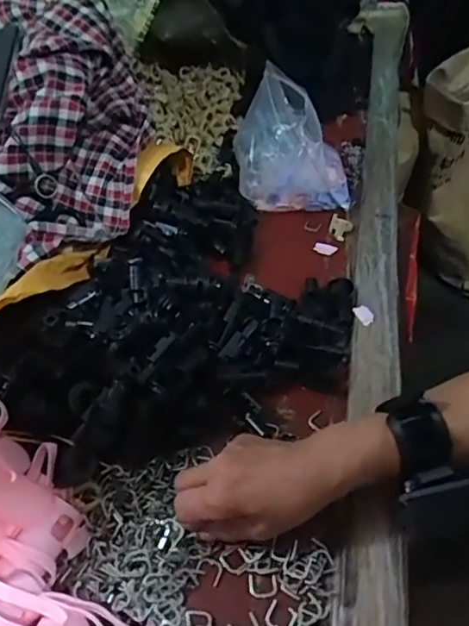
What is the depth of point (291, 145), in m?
0.603
